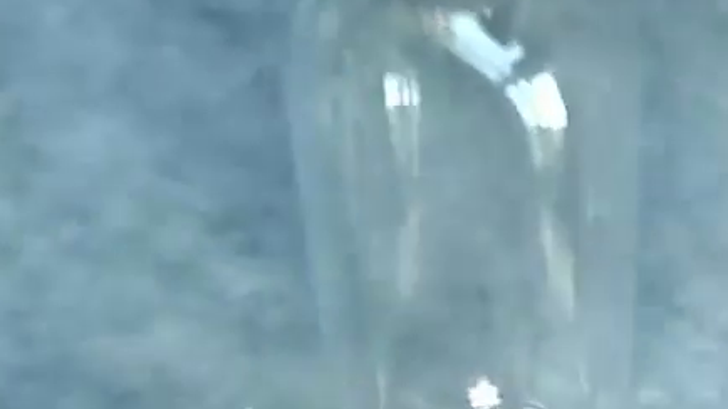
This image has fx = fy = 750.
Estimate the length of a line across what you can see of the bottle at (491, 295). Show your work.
Real size ≈ 5.3 cm
Endpoints: (316, 295), (633, 295)
Apparent size = 633 - 316 = 317 px
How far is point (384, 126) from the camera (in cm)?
10.8
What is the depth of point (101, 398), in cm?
14.3
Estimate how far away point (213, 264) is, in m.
0.13
